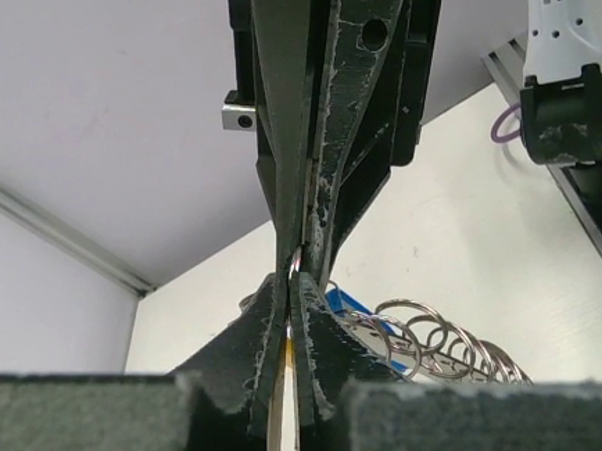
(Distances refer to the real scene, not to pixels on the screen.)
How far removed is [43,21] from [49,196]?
1.031 feet

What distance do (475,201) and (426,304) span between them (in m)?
0.134

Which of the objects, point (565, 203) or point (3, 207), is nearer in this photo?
point (565, 203)

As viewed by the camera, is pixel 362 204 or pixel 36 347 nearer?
pixel 362 204

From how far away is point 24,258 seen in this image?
872mm

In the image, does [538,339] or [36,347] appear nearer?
[538,339]

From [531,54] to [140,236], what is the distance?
28.22 inches

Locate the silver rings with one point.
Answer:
(444,346)

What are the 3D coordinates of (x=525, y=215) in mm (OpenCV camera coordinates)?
(234, -10, 569)

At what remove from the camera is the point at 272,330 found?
101 mm

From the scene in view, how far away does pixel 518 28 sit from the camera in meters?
0.734

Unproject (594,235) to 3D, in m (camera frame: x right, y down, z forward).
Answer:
(0.273, 0.009, 0.507)

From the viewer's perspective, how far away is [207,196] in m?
0.895

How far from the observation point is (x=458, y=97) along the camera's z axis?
80.8cm

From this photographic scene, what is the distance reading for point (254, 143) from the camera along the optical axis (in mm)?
824

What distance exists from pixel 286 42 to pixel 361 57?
0.88 inches

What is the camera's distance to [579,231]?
52.0cm

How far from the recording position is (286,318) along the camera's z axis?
0.110 metres

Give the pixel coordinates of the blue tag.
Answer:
(348, 304)
